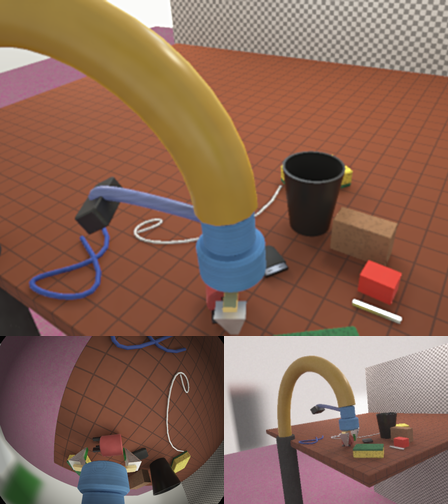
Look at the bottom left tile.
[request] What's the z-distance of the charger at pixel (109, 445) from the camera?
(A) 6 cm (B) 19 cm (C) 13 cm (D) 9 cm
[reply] C
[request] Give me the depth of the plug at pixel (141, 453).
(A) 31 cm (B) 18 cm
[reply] B
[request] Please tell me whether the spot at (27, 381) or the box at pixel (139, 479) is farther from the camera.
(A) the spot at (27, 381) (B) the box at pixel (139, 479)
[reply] A
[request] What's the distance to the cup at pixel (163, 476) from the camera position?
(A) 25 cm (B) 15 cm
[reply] B
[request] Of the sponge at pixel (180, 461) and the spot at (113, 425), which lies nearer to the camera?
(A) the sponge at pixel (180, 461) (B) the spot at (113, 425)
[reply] B
